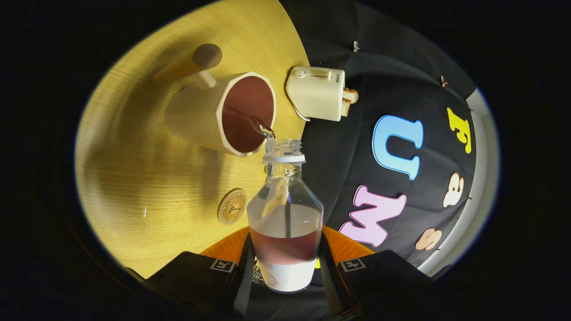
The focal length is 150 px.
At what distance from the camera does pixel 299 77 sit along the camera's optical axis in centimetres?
31.8

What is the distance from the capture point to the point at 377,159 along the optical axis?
0.571 meters

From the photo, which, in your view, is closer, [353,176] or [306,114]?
[306,114]

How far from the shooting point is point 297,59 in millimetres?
374

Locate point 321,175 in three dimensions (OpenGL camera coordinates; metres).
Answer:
(0.147, -0.049, -0.641)

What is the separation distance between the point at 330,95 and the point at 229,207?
1.222 ft

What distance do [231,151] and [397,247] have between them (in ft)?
3.058

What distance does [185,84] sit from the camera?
0.358 ft

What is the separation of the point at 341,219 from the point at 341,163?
0.299m

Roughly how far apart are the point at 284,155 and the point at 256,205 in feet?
0.149

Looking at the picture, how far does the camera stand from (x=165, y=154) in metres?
0.121

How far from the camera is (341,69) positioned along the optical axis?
0.625 m

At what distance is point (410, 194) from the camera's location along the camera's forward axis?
1.686 ft

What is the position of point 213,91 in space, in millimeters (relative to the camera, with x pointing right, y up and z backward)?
(-45, 51, -68)

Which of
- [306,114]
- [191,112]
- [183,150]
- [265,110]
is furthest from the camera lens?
[306,114]

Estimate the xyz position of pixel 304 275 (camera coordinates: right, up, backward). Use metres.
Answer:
(0.015, -0.117, -0.099)

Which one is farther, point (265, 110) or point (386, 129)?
point (386, 129)

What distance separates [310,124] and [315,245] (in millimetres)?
644

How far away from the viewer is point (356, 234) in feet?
1.914

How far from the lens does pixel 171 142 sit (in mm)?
124

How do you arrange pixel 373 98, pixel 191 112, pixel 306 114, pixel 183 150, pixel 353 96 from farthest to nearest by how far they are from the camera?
pixel 373 98 > pixel 306 114 > pixel 353 96 > pixel 183 150 > pixel 191 112

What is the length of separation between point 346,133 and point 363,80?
1.348 feet

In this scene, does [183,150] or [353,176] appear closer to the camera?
[183,150]
